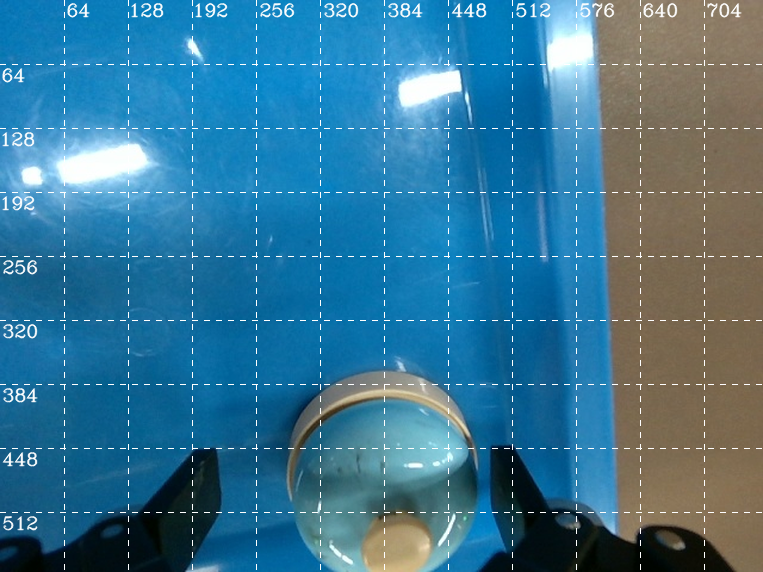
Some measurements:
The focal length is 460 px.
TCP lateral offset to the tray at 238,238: Left by 1.3 inches.
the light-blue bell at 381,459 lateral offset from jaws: Right by 0.4 inches.
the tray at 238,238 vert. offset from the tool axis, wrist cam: Up by 3.0 inches.
